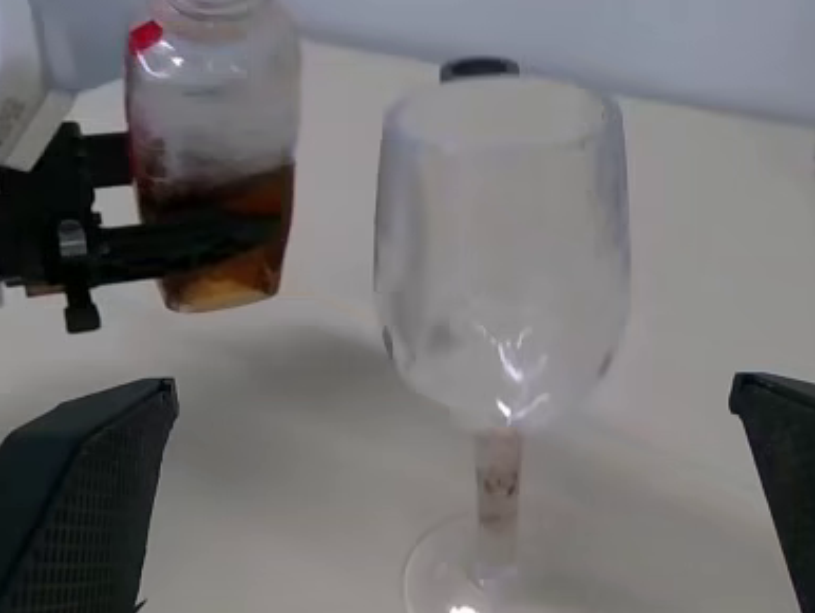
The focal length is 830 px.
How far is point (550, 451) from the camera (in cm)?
34.5
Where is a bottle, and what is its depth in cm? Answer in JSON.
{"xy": [216, 127], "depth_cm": 27.4}
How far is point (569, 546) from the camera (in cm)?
30.4
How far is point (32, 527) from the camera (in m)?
0.066
